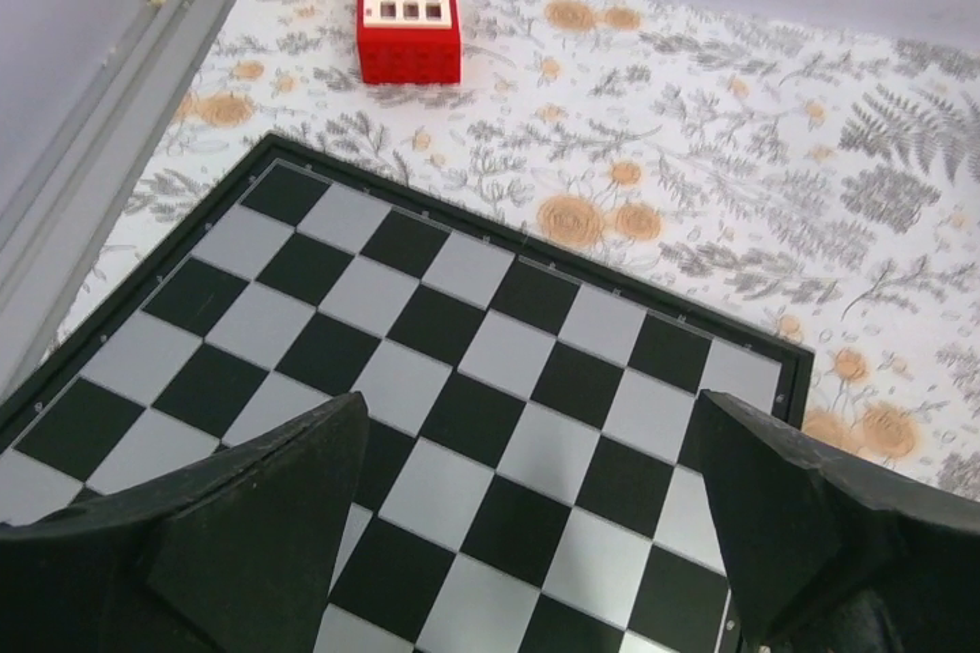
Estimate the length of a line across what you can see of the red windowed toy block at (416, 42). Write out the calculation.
True span ≈ 6.4 cm
Endpoints: (357, 42), (460, 42)
Apparent span = 460 - 357 = 103 px
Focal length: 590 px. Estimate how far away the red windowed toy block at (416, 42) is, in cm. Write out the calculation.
Depth = focal length × true span / apparent span = 590 × 6.4 / 103 = 36.7 cm
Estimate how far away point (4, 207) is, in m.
0.335
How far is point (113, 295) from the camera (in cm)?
26.4
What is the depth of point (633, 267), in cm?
33.4
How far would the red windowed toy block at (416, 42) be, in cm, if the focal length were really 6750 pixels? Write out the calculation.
Depth = focal length × true span / apparent span = 6750 × 6.4 / 103 = 419.4 cm
